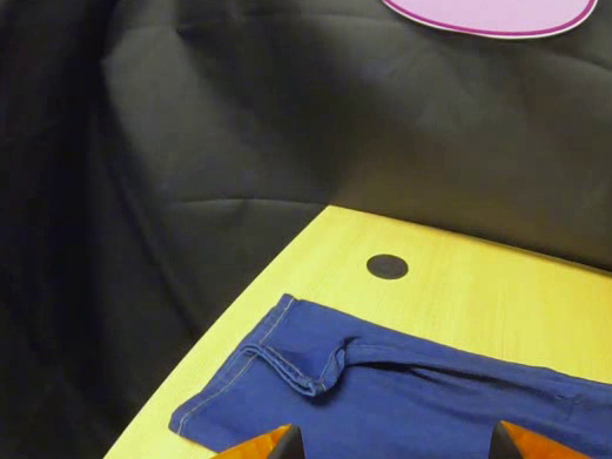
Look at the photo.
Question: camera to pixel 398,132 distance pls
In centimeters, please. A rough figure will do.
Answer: 50 centimeters.

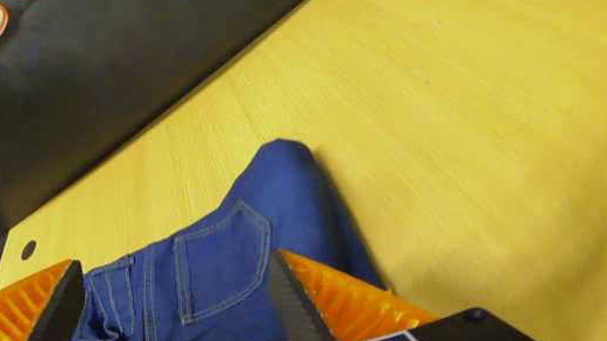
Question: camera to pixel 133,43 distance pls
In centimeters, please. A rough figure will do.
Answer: 48 centimeters.

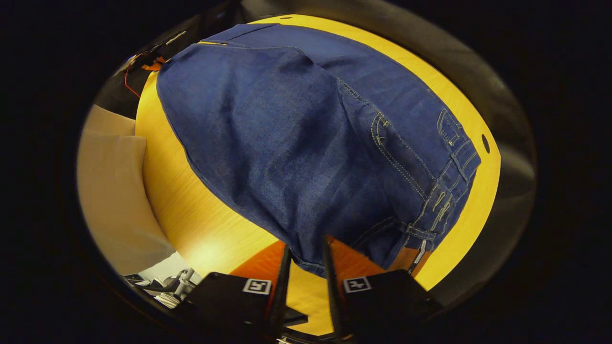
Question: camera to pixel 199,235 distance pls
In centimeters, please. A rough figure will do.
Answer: 16 centimeters.

